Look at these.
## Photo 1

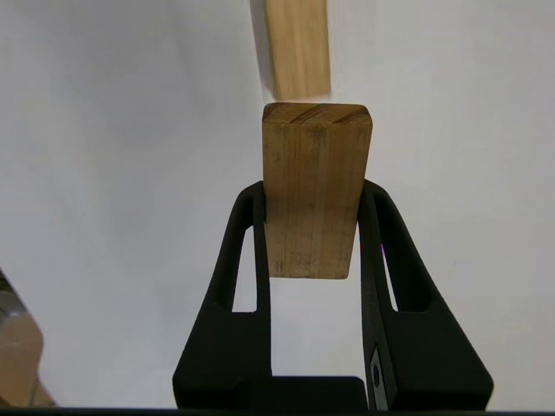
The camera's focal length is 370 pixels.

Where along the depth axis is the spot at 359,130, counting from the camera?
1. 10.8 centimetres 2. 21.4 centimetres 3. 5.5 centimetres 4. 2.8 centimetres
1. 10.8 centimetres
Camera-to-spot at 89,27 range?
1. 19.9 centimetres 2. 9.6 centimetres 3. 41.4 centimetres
1. 19.9 centimetres
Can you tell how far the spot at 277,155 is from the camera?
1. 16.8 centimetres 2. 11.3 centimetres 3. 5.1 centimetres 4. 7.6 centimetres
2. 11.3 centimetres
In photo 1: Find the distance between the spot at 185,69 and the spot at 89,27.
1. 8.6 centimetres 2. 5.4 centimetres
2. 5.4 centimetres
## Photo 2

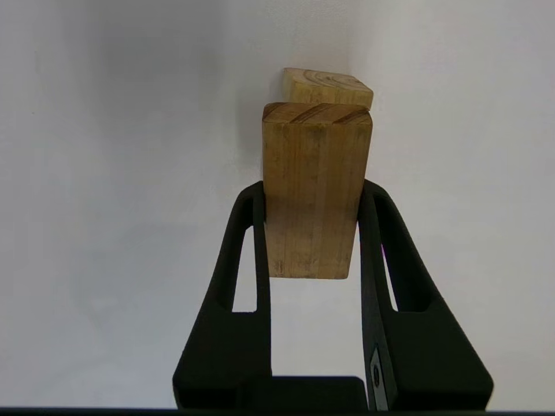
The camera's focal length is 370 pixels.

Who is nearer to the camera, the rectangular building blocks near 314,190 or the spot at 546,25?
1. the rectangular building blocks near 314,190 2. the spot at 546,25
1. the rectangular building blocks near 314,190
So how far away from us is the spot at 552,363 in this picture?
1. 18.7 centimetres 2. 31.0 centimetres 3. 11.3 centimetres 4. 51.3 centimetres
2. 31.0 centimetres
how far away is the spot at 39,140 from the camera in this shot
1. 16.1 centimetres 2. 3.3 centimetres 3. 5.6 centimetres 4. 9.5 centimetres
1. 16.1 centimetres
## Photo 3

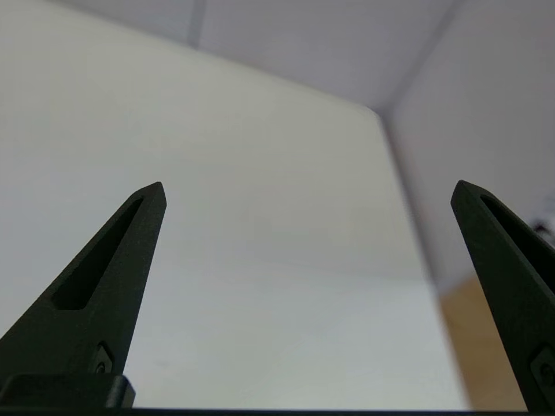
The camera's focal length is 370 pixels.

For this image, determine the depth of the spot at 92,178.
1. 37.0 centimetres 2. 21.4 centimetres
1. 37.0 centimetres
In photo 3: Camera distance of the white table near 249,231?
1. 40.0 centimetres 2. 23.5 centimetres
1. 40.0 centimetres
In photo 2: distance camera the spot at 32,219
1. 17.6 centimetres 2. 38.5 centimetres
1. 17.6 centimetres
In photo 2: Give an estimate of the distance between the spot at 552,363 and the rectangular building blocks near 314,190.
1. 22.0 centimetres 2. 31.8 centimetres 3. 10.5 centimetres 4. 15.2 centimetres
2. 31.8 centimetres
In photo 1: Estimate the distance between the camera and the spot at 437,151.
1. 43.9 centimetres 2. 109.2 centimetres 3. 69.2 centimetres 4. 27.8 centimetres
4. 27.8 centimetres
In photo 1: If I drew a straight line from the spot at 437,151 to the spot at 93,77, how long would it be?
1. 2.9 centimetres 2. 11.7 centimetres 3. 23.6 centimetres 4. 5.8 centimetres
3. 23.6 centimetres
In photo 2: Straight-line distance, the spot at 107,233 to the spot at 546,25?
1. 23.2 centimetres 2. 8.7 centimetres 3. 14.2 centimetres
1. 23.2 centimetres
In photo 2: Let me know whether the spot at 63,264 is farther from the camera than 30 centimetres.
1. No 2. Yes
1. No
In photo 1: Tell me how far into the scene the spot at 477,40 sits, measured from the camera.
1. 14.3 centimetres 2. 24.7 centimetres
2. 24.7 centimetres
